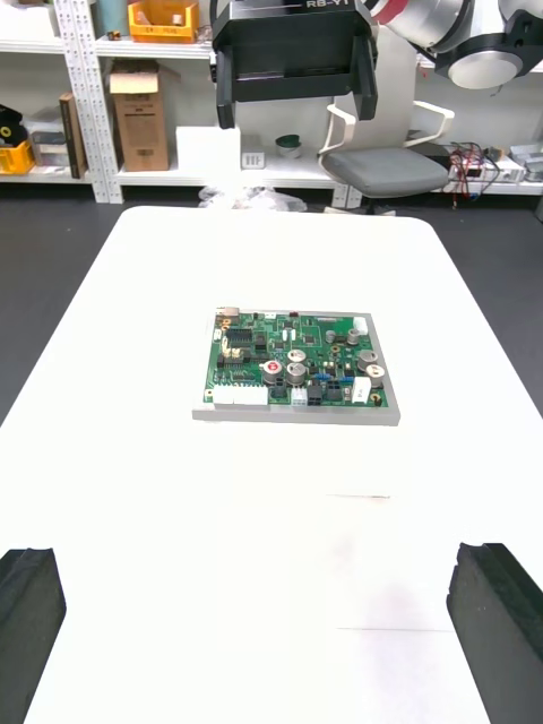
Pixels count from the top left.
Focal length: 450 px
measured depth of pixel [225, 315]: 50.2 centimeters
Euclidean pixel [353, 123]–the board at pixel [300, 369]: 174.5 centimeters
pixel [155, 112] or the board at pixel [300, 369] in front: the board at pixel [300, 369]
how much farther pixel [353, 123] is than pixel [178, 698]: 147.0 centimeters
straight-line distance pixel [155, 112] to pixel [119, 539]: 248.4 centimeters
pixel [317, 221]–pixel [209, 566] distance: 83.1 centimeters
